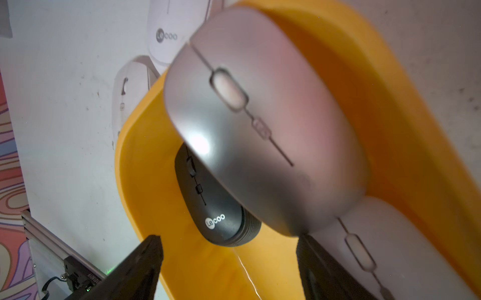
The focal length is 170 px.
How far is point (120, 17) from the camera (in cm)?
18.4
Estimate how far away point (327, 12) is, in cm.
6.0
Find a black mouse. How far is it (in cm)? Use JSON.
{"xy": [226, 224], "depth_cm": 13.8}
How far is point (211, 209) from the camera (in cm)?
14.0
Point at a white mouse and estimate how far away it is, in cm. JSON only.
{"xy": [134, 80], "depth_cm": 16.6}
